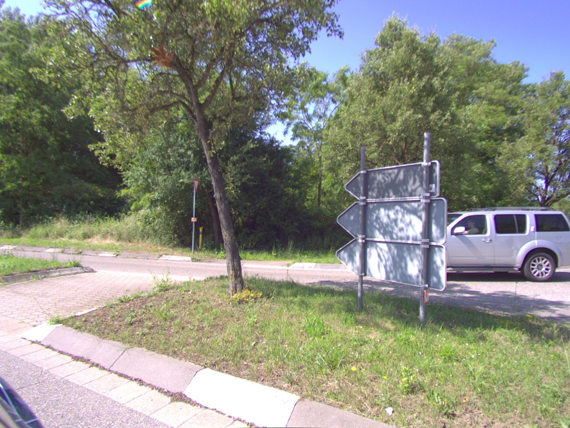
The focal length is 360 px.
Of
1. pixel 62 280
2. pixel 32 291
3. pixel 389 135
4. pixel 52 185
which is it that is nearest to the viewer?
pixel 32 291

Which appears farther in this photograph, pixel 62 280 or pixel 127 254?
pixel 127 254

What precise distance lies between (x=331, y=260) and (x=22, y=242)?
52.1ft

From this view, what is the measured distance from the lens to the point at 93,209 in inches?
938

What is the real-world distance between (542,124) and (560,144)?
1.18 meters

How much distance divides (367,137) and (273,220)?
203 inches

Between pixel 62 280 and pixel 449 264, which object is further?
pixel 62 280

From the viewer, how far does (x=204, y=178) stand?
15.0 meters

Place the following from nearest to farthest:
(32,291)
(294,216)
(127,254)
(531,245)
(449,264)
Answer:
(449,264)
(32,291)
(531,245)
(127,254)
(294,216)

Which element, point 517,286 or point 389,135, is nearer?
point 517,286

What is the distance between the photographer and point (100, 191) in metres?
24.4

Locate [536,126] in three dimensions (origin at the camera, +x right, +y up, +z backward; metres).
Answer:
(10.44, 3.53, -14.75)

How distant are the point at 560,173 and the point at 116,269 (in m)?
16.7

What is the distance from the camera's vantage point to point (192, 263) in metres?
12.7

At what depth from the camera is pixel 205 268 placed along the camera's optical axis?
36.3 ft

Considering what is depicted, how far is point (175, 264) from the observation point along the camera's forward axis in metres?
11.8

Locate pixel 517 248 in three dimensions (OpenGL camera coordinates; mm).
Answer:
(5562, -796, -8519)

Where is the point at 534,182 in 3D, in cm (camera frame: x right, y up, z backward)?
(937, 116, -1337)

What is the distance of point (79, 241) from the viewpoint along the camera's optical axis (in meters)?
18.9

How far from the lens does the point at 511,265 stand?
28.4 ft

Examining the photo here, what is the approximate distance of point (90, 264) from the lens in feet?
37.0

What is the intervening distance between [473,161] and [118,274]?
11501 millimetres

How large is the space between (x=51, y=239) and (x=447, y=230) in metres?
21.3
